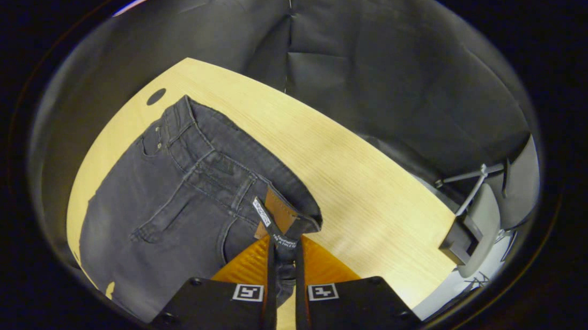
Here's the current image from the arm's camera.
The camera's distance to point [173, 212] comes out to 15.0 cm.
From the camera's viewpoint, the closer of point [290, 67] and point [321, 162] is point [321, 162].
From the lens, point [372, 223] is about 14.6 cm away.
The segment joining point [173, 212] and point [321, 162] has a length of 17.6 cm.
As far as I can tell, point [261, 266] is 8.5 cm from the camera.
A straight line from point [200, 226] to point [372, 223] would be 17.2 cm long.
In camera coordinates, point [200, 226] has a depth of 14.7 cm.
Point [158, 150] is at a depth of 18.8 cm.
